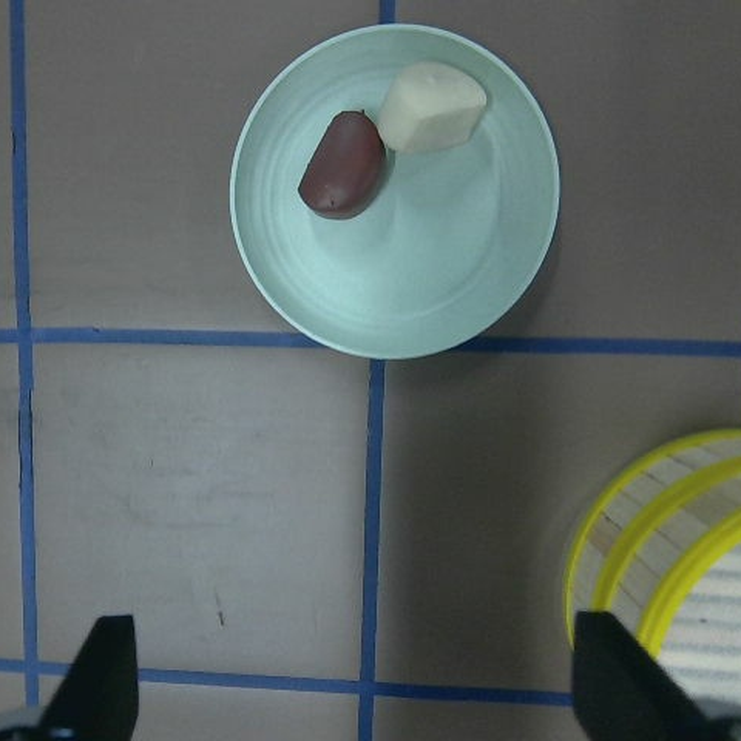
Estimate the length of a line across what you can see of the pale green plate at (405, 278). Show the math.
Actual size ~ 19.9 cm
Edges: (230, 191), (558, 191)
Size in the image = 558 - 230 = 328 px
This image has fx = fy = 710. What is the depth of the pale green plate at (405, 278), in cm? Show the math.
Depth = focal length * actual size / size in the image = 710 * 19.9 / 328 = 43.1 cm
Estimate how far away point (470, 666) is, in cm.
48.7
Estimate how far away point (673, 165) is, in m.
0.444
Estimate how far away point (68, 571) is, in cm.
50.5
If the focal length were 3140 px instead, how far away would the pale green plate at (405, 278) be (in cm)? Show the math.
Depth = focal length * actual size / size in the image = 3140 * 19.9 / 328 = 190.5 cm
